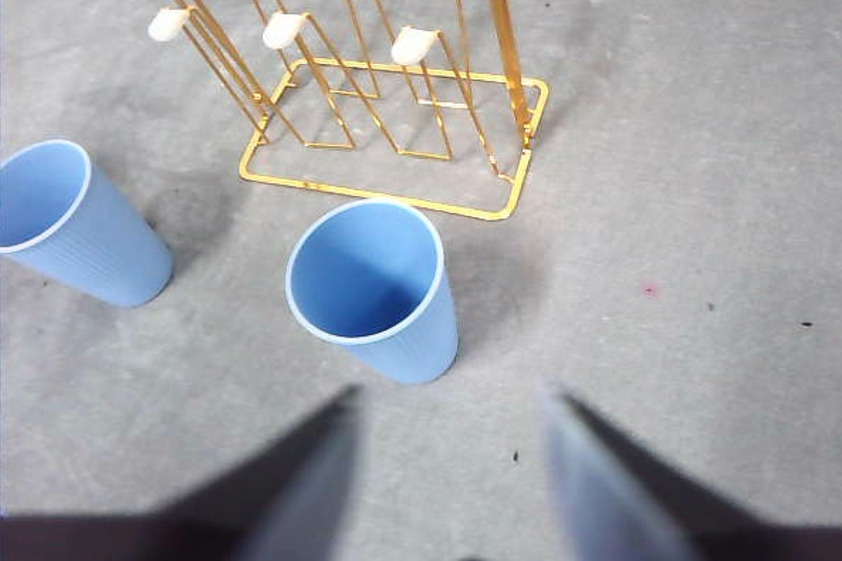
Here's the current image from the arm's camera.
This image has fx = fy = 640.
- Tell me if the tool tip is pointed at the blue cup near (365,276) with no more than 1.8 in of miss. (yes/no)
- No
- How far must the jaws travel forward to reach the level of the blue cup near (365,276) (inches)?
- 10.2 in
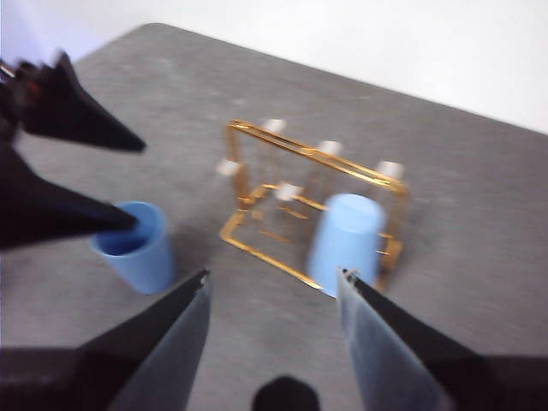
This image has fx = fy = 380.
- How far must the jaws travel forward to reach the level of the cup near (347,240) (inches)?
- 10.0 in
